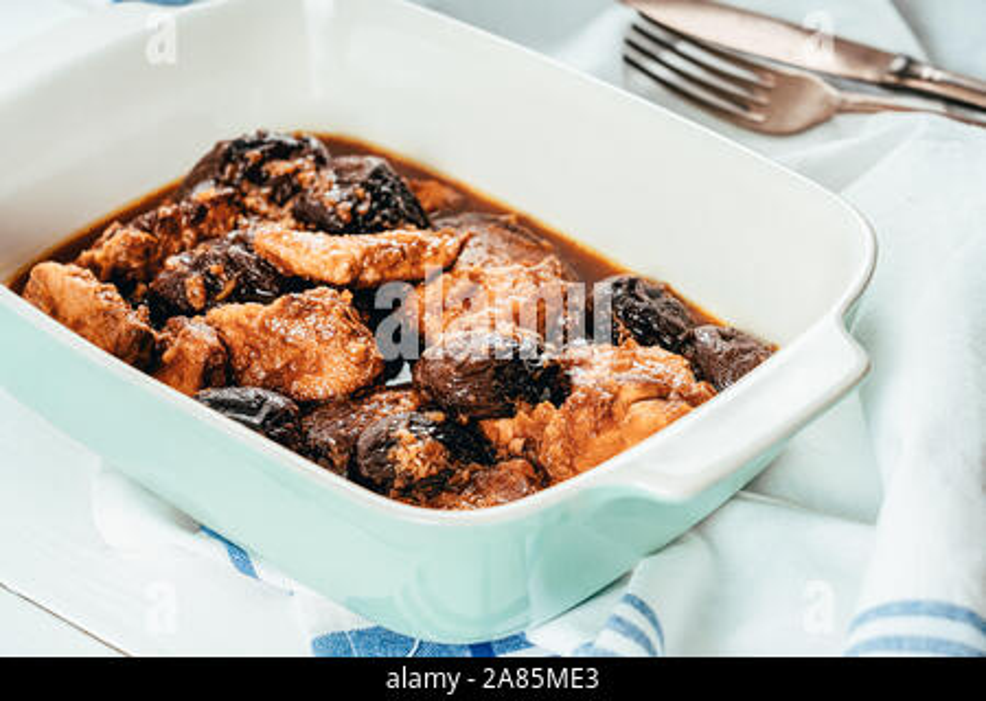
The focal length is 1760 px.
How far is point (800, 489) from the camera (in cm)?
42.6
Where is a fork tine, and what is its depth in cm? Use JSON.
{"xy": [706, 64], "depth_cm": 54.3}
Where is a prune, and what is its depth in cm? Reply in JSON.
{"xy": [489, 373], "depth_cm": 40.7}
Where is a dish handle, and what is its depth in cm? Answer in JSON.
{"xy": [746, 417], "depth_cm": 36.6}
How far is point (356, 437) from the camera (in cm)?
41.0
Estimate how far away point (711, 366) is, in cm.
43.6
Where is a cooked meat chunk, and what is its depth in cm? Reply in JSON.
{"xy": [601, 408], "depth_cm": 40.7}
